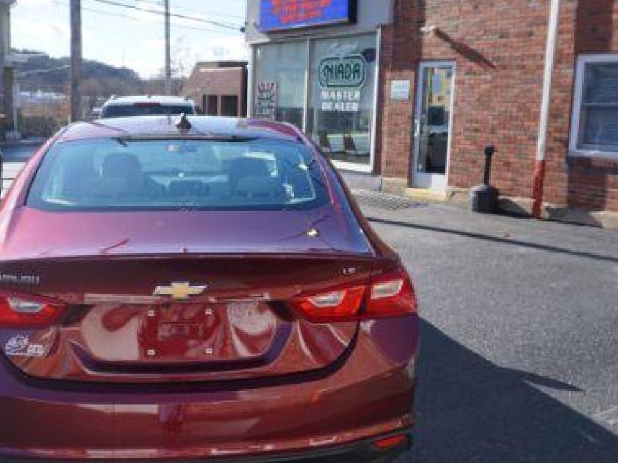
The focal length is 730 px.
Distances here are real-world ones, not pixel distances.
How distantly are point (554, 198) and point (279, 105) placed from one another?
747 centimetres

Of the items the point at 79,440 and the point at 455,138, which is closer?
the point at 79,440

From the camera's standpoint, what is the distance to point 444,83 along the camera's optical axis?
12.6m

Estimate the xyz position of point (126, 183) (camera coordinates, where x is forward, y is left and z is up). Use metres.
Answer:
(3.27, 0.83, 0.22)

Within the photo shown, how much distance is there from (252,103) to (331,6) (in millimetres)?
3772

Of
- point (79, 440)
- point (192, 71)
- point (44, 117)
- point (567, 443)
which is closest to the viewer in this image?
point (79, 440)

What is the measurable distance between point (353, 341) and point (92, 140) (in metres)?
1.85

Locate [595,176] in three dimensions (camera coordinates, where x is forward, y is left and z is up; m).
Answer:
(10.40, -3.98, 0.76)

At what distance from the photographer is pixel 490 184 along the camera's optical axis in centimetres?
1178

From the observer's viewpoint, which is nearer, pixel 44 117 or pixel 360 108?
pixel 360 108

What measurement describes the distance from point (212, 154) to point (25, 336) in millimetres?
1498

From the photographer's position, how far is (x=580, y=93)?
10.5 m

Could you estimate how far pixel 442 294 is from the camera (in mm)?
6569

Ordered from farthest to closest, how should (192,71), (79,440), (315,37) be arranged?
(192,71) > (315,37) > (79,440)

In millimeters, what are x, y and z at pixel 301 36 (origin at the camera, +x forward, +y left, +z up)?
(15548, 160, 4166)

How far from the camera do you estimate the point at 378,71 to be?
13.6 metres

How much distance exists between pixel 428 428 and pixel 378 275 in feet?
4.78

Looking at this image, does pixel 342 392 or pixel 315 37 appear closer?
pixel 342 392

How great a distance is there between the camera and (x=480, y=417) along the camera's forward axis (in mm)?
3951

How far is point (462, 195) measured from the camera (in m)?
12.3

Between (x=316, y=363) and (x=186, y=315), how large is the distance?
47cm

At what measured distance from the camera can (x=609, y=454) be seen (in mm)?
3616

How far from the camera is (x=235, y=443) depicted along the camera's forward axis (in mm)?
2389
